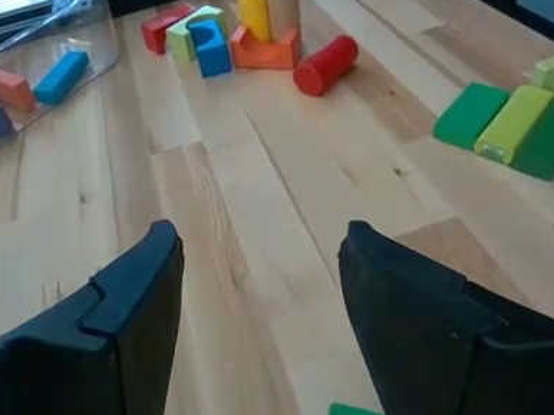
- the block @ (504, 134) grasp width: 0.9 inches.
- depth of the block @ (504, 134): 12.3 inches.
